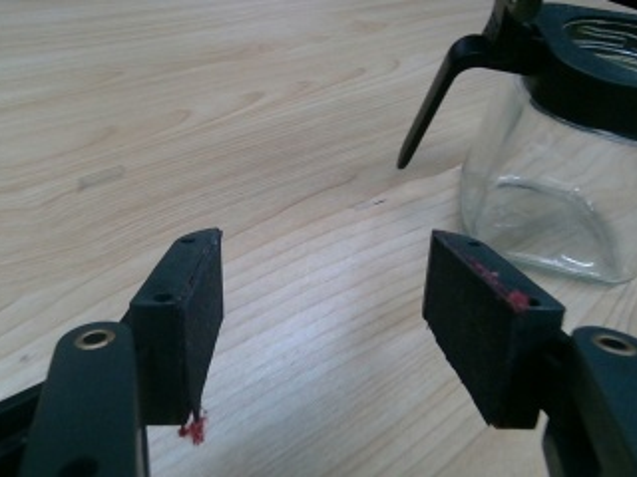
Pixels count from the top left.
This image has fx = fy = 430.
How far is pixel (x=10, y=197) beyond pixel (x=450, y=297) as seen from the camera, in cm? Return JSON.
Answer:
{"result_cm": 8.5}
